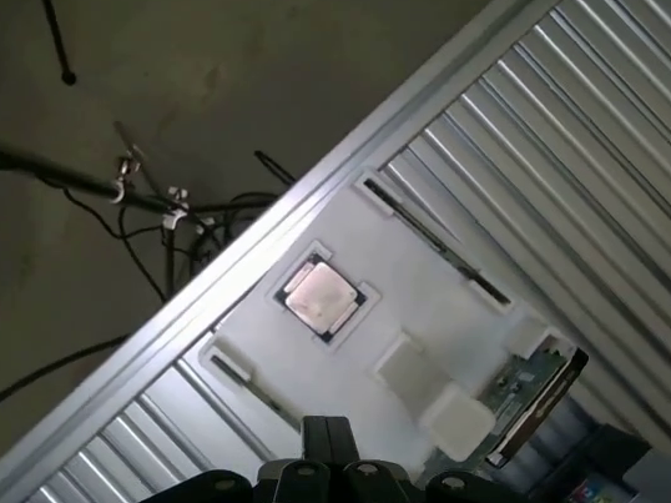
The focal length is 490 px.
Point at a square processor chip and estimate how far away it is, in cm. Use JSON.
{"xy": [317, 293], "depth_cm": 35.7}
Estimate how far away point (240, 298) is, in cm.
38.0
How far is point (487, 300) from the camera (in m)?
0.368
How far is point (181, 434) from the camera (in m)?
0.377
